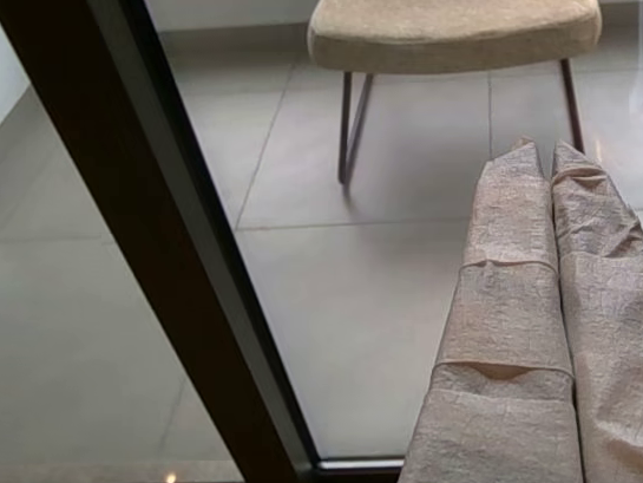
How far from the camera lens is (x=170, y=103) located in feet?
2.44

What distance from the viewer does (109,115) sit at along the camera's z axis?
70.6 cm

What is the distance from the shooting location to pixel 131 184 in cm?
75.7

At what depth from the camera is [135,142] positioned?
721 millimetres

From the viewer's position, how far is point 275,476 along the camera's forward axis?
108.6cm

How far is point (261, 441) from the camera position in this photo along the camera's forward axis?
102.7 cm

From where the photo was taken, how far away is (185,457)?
46.56 inches

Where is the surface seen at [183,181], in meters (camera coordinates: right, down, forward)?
(-0.126, -0.057, 0.773)

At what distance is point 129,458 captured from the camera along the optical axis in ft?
3.94

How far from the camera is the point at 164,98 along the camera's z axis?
0.74m
